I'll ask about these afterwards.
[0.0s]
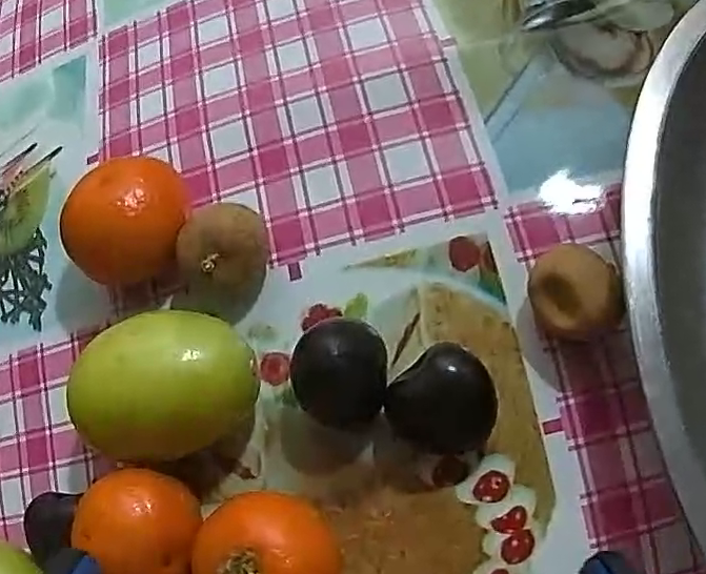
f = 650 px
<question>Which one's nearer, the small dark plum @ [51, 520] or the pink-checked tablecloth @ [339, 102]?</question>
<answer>The small dark plum.</answer>
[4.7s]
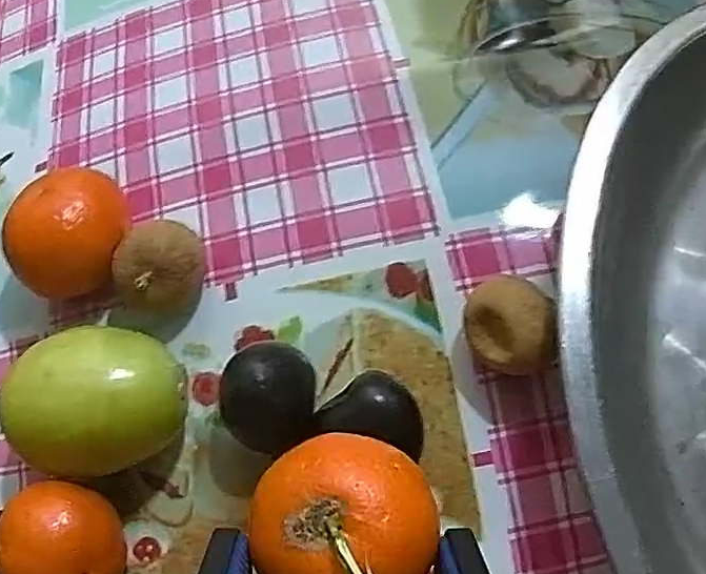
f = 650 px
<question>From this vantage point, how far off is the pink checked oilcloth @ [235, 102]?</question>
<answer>Roughly 20.5 cm.</answer>
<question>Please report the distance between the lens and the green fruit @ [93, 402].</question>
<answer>Roughly 14.3 cm.</answer>
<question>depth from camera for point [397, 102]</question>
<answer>Roughly 19.7 cm.</answer>
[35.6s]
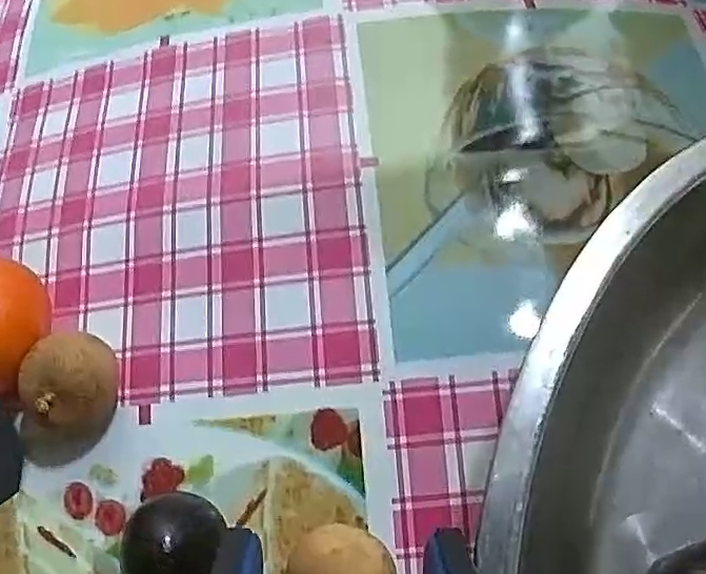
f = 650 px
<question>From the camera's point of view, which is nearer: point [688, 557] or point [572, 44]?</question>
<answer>Point [688, 557].</answer>
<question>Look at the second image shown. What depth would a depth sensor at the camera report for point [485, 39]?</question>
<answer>Roughly 20.1 cm.</answer>
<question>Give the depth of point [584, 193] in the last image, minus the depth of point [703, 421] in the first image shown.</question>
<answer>3.0 cm.</answer>
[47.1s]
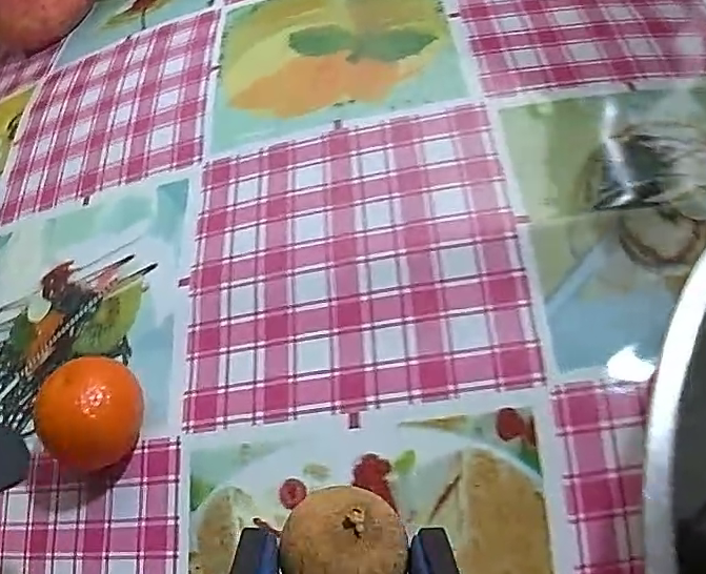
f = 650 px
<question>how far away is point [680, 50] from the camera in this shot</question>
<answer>Roughly 24.4 cm.</answer>
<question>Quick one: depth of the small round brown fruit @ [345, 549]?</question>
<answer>Roughly 11.0 cm.</answer>
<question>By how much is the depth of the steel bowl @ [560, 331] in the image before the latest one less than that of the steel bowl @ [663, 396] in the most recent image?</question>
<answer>2.5 cm.</answer>
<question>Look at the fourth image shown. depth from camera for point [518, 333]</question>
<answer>Roughly 19.9 cm.</answer>
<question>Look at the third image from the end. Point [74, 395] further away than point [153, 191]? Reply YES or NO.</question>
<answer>NO.</answer>
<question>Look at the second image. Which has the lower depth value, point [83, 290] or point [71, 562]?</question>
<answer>Point [71, 562].</answer>
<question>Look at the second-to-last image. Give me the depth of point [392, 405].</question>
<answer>Roughly 15.1 cm.</answer>
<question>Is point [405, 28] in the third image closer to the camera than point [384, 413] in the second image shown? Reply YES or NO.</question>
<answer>NO.</answer>
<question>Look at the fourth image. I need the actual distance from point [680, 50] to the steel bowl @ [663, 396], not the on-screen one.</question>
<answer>Roughly 17.8 cm.</answer>
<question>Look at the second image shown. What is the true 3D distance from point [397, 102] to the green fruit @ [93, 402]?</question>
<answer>Roughly 12.6 cm.</answer>
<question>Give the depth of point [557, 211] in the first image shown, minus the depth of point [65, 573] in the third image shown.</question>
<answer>3.4 cm.</answer>
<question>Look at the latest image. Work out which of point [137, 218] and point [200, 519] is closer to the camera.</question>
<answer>Point [200, 519].</answer>
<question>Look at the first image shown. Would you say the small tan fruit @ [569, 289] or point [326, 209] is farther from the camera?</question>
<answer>Point [326, 209].</answer>
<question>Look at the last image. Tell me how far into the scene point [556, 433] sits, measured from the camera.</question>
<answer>Roughly 18.0 cm.</answer>
